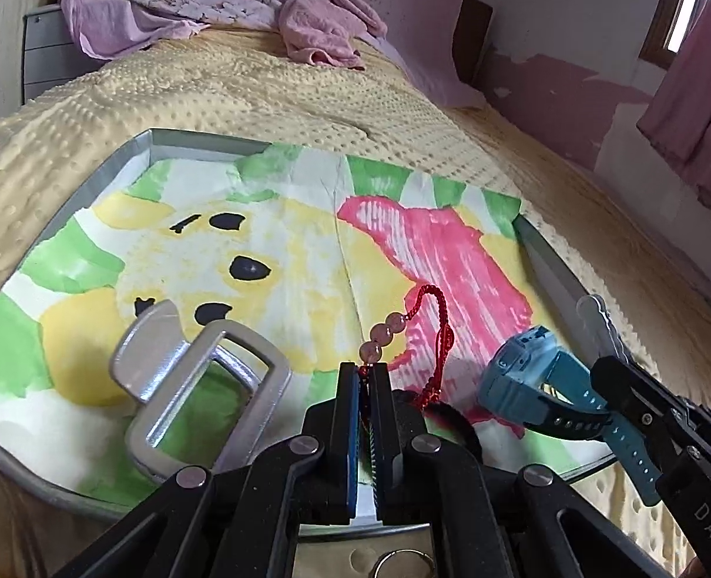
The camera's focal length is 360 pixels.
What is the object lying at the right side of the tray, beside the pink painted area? It is a wristwatch with a strap.
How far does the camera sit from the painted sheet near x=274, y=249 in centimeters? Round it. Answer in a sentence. The estimated depth of the painted sheet near x=274, y=249 from the camera is 21 cm.
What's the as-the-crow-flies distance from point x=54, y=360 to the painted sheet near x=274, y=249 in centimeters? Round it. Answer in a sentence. In the real scene, point x=54, y=360 and the painted sheet near x=274, y=249 are separated by 14 cm, point to point.
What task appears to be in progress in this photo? Picking up a beaded bracelet
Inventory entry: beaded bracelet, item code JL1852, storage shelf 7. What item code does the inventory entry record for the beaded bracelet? Item code JL1852
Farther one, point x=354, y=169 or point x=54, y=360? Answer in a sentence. In this photo, of point x=354, y=169 and point x=54, y=360, the more distant one is point x=354, y=169.
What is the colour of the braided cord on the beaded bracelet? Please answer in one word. Red
